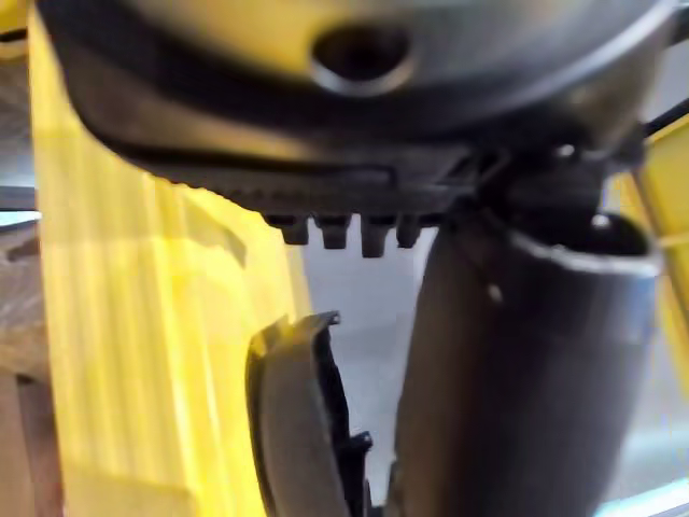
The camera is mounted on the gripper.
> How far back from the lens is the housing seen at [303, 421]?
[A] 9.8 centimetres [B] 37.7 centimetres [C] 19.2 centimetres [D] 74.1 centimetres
[A] 9.8 centimetres
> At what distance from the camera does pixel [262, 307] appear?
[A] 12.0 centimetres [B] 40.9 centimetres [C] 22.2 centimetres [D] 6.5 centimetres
[A] 12.0 centimetres
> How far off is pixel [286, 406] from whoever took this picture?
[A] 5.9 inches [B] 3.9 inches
[B] 3.9 inches
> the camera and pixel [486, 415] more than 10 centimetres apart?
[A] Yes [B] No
[B] No
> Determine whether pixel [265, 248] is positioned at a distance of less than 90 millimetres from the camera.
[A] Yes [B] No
[B] No
